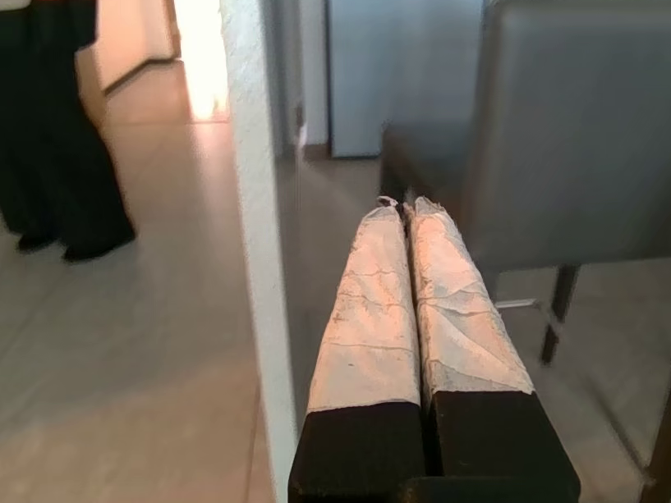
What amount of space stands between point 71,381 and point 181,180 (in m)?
1.179

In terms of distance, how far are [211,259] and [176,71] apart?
2791 millimetres

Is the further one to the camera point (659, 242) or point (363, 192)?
point (363, 192)

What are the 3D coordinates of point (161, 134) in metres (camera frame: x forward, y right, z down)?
(2.805, -0.898, -0.609)

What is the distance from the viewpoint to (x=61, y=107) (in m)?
1.497

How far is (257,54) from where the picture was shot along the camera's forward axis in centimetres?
50.9

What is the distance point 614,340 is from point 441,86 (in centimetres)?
135.2

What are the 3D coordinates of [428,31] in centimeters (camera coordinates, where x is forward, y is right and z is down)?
(212.3, 37.3, -88.2)

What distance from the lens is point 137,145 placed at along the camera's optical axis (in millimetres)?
2644

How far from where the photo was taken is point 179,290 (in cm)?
151.1

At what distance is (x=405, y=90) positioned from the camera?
224.4 centimetres

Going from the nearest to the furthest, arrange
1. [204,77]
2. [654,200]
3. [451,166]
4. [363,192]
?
[654,200], [451,166], [363,192], [204,77]

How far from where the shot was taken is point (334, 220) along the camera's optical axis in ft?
6.106

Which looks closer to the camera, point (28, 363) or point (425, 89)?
point (28, 363)

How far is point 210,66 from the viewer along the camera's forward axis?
4059 mm

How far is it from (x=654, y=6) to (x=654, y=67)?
52 millimetres

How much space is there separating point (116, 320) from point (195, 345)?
0.250 metres

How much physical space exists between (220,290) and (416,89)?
1265mm

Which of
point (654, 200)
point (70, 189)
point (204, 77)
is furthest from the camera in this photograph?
point (204, 77)

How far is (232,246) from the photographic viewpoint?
172.5 cm

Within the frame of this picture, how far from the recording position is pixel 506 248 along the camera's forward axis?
21.26 inches

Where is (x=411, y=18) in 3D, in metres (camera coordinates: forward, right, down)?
(2.097, 0.303, -0.922)

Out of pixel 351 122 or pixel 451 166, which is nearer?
pixel 451 166
